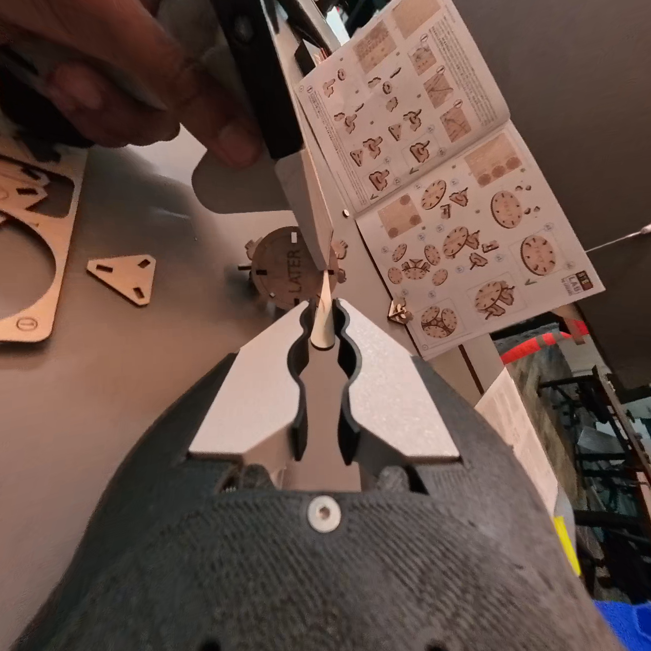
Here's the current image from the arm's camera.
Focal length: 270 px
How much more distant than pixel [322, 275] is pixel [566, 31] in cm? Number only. 9.6
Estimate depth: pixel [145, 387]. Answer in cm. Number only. 12.8
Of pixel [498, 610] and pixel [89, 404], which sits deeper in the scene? pixel [89, 404]
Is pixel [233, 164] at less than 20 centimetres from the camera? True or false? true
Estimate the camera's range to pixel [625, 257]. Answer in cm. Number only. 25.2
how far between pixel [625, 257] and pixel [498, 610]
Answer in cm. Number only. 34.5
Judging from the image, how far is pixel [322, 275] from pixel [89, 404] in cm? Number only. 12.6
